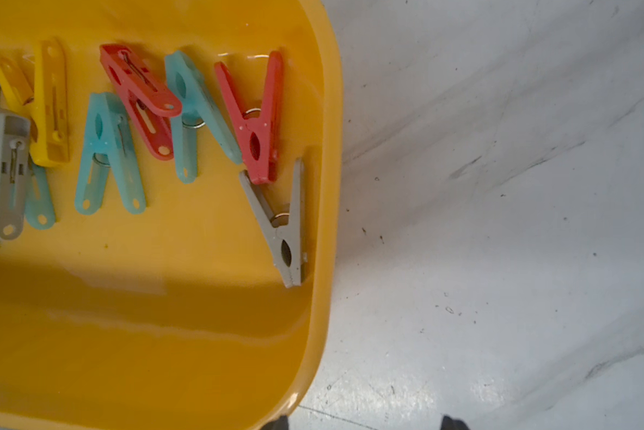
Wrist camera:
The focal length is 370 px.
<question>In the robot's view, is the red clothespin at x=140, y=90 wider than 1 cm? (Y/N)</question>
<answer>Y.</answer>
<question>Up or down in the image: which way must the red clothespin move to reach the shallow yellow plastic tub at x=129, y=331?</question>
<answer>Down.</answer>
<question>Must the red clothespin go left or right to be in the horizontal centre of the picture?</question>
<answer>Right.</answer>
